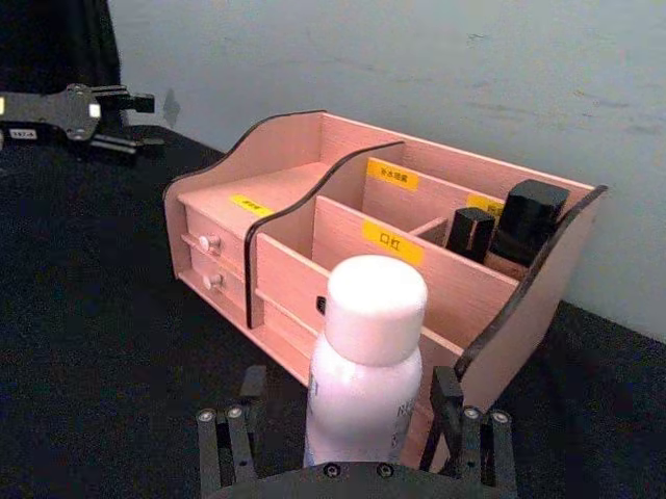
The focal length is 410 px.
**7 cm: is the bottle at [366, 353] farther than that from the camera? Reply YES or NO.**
YES

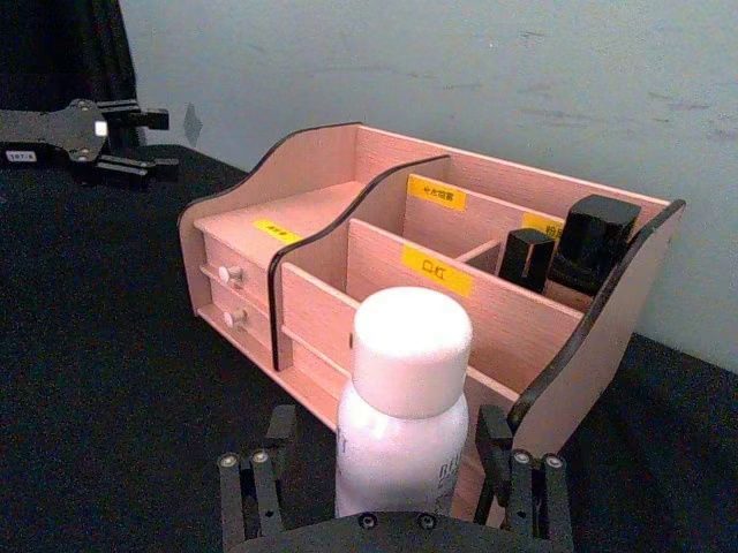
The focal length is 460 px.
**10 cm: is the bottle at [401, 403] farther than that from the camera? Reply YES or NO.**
YES

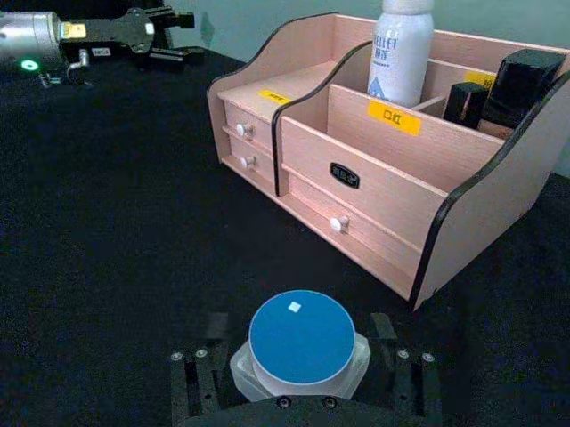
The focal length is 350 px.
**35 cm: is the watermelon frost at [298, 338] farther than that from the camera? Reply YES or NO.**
NO

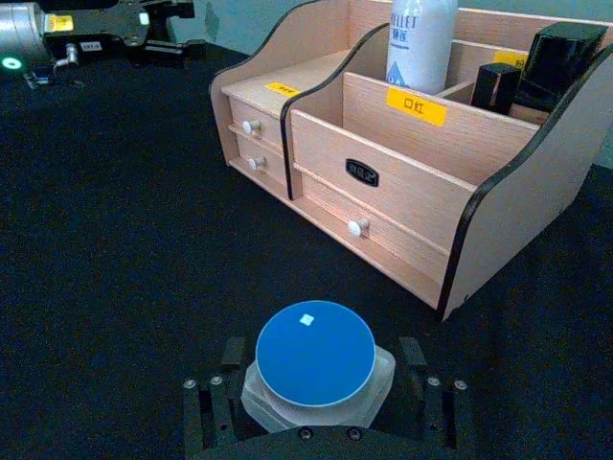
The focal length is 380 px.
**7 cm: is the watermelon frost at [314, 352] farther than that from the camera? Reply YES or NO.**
YES

